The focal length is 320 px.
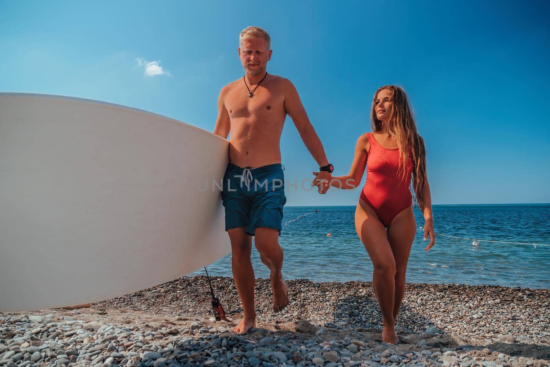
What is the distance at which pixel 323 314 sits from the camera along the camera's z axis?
4.42 metres

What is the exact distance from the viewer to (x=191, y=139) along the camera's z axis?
2.22 meters

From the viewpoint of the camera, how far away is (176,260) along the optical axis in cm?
230

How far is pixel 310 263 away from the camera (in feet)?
29.5

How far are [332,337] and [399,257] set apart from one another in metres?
0.88

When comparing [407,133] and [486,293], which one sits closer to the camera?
[407,133]

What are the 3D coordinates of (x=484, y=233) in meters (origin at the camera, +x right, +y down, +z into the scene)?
(13.62, 3.21, 20.94)

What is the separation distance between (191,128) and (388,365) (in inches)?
77.4

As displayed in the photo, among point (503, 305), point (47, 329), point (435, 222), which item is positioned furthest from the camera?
point (435, 222)

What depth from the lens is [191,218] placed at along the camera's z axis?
94.4 inches

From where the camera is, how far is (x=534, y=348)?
261 cm

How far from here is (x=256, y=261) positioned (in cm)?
962

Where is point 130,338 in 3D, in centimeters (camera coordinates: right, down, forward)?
(-104, 111, 232)

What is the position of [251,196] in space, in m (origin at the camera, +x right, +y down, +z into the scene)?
(-0.19, 0.11, 2.55)

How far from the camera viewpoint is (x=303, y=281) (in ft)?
19.3

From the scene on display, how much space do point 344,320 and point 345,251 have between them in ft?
23.6

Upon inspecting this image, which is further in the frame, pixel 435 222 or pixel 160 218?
pixel 435 222

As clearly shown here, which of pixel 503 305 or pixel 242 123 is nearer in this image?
pixel 242 123

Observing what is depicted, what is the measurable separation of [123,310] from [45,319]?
192 centimetres

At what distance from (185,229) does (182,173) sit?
433 mm

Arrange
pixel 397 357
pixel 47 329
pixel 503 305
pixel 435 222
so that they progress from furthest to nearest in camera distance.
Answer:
pixel 435 222 > pixel 503 305 > pixel 47 329 > pixel 397 357

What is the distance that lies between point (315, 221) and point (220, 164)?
101 ft

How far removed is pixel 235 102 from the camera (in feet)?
8.95
